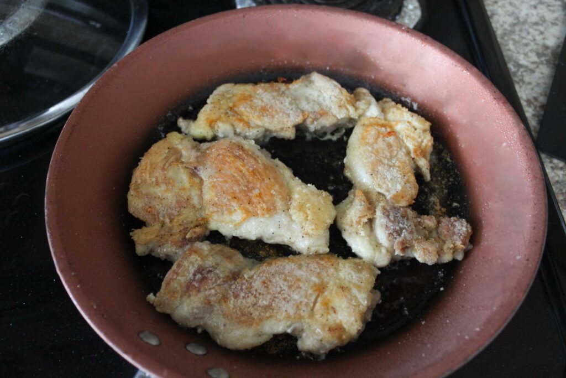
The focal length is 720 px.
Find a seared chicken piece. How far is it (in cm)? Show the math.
Location: (268, 296)
Edge pixels: (149, 294), (375, 303)
Size in the image = sqrt((375 - 149)**2 + (303 - 294)**2) = 226 px
True size ~ 13.0 cm
Depth = focal length * true size / size in the image = 720 * 13.0 / 226 = 41.4 cm
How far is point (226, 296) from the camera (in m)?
0.417
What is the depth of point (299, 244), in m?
0.447
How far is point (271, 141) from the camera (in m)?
0.507
